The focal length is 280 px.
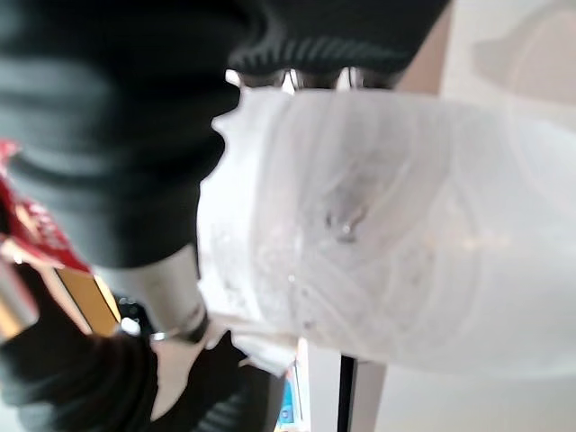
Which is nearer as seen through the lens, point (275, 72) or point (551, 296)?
point (275, 72)

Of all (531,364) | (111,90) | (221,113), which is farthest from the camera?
(531,364)

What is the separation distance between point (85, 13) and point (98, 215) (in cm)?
4.3

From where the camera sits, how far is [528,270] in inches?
5.15

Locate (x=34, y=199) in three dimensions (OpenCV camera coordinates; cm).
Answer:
(-5.4, -0.7, 6.4)

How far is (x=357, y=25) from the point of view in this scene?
0.218ft

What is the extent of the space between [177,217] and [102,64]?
46 millimetres

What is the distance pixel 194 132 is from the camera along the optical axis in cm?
6.3

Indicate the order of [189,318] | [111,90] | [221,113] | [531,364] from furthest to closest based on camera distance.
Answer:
[531,364] → [189,318] → [221,113] → [111,90]

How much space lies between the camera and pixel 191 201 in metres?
0.08

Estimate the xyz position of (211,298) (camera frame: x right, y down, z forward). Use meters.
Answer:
(-0.036, 0.039, 0.162)

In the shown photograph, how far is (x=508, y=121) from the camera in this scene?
14.4cm

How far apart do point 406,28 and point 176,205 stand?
0.233ft

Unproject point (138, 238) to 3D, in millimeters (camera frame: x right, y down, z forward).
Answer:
(-38, 2, 79)

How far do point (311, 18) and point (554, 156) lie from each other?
0.14 meters

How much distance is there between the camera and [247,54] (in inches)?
2.71

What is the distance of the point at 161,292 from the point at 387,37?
0.10 meters

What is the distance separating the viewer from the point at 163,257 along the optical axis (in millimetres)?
93

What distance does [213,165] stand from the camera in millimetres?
79

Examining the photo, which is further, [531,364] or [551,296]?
[531,364]

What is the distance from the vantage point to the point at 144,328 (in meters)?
0.12

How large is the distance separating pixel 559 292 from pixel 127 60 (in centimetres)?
18.6

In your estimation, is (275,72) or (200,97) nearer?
(200,97)
